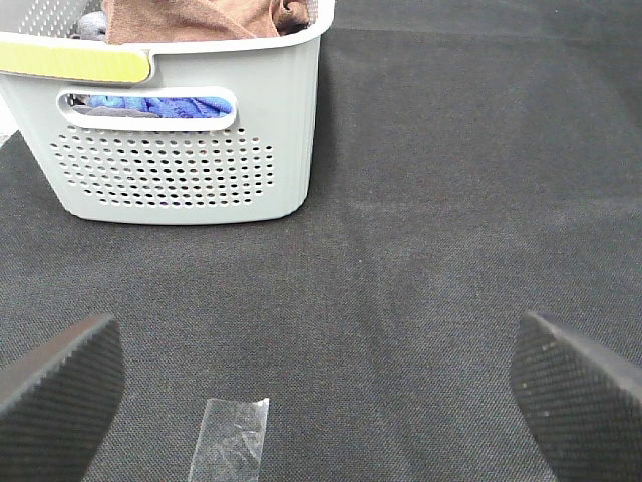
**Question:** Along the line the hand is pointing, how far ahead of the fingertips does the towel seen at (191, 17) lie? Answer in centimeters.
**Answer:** 40.4cm

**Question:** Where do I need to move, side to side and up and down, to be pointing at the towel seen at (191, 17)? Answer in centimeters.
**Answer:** 11.4cm left, then 8.3cm up

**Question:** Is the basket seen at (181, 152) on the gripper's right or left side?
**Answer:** left

